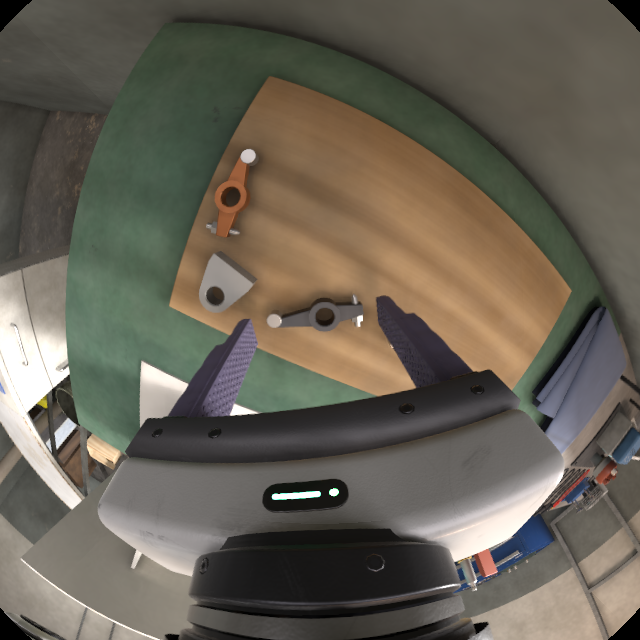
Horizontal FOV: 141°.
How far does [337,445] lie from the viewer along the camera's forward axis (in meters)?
0.061

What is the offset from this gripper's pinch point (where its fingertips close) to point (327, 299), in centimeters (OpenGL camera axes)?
(1.0, 1.9, -1.6)

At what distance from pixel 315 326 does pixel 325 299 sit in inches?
0.98

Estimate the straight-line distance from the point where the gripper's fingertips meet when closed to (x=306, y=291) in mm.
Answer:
33

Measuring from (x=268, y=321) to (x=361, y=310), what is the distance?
81 millimetres

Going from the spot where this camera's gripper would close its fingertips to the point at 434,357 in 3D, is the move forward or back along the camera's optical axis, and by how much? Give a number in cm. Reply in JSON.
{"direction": "back", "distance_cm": 10.1}

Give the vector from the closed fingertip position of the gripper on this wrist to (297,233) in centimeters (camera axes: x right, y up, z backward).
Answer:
(-1.5, 7.3, 0.0)

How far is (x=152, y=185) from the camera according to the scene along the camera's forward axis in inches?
7.54

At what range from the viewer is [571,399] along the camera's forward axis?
28.1 cm

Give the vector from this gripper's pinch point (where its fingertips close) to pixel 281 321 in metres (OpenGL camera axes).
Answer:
(-0.030, 0.000, -0.016)

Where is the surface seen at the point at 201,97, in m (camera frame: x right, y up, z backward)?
(-0.111, 0.209, -0.162)

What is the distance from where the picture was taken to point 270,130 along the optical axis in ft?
0.571

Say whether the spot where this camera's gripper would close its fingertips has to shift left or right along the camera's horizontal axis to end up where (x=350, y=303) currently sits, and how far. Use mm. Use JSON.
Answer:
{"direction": "right", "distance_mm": 30}

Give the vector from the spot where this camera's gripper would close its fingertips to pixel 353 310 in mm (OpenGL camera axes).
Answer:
(33, 9, -14)

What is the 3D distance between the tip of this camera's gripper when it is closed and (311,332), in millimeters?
35

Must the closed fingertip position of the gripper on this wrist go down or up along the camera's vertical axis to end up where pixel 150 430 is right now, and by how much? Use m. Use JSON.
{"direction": "down", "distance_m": 0.039}

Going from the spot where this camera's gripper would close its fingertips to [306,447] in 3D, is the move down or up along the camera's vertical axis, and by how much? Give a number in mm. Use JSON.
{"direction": "down", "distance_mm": 32}

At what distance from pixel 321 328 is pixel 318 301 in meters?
0.024

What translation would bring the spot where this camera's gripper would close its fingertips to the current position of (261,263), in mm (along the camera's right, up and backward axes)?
(-47, 50, -9)

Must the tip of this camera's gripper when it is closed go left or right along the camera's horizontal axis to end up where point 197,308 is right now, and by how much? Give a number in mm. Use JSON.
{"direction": "left", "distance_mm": 114}
